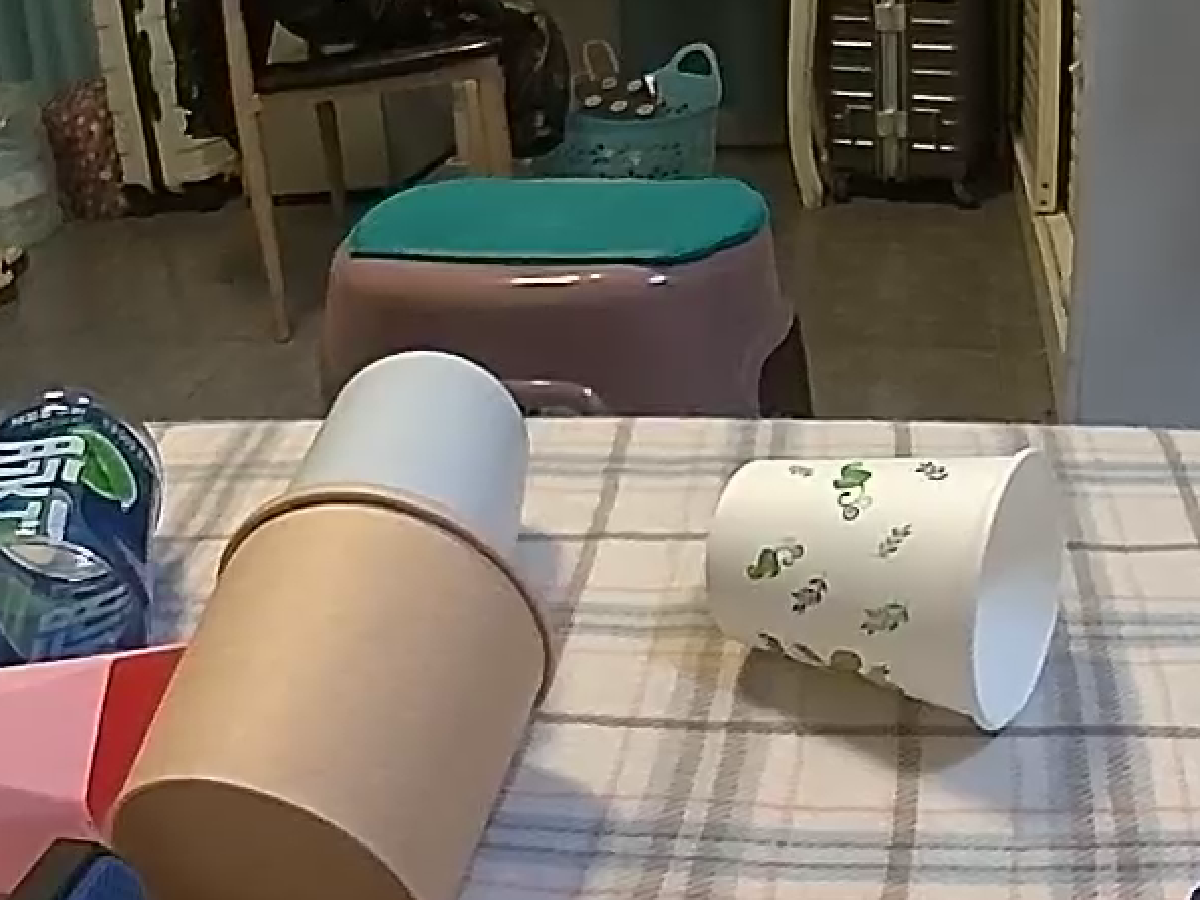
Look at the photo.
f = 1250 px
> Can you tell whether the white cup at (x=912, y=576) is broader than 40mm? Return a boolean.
true
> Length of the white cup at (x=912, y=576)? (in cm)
It measures roughly 9.9cm.
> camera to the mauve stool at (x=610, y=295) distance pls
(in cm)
It's 79.9cm away.
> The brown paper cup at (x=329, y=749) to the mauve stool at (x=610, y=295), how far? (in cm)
59.5cm
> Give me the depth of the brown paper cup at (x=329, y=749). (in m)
Roughly 0.232m from the viewpoint.
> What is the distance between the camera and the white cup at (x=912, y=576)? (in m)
The white cup at (x=912, y=576) sits about 0.298m away.
